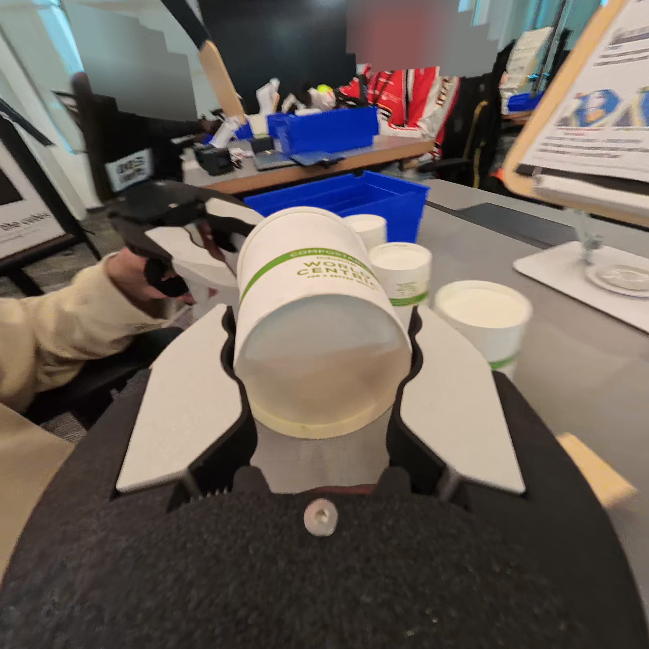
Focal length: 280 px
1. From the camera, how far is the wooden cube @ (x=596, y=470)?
~0.18 m
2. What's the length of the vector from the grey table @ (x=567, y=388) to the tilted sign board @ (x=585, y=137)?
~0.28 m
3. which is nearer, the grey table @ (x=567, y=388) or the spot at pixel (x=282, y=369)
the spot at pixel (x=282, y=369)
